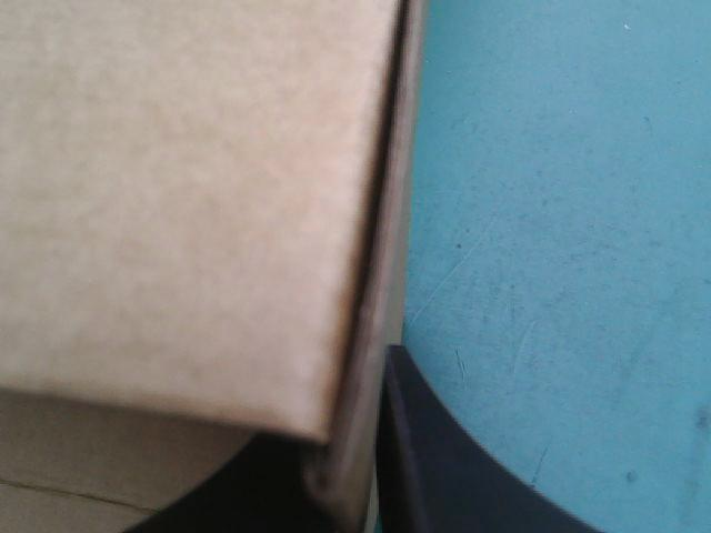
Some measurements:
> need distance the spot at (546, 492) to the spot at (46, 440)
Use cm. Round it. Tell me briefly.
Straight line: 21 centimetres.
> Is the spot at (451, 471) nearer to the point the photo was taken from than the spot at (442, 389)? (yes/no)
Yes
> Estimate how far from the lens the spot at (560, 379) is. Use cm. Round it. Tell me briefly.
I'd estimate 23 centimetres.
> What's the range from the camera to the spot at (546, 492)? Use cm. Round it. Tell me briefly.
Estimated at 22 centimetres.
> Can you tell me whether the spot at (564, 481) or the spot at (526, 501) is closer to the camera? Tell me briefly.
the spot at (526, 501)
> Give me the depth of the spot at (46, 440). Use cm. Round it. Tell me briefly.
Maybe 24 centimetres.
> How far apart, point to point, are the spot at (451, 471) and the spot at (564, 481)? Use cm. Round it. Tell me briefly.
Straight line: 17 centimetres.
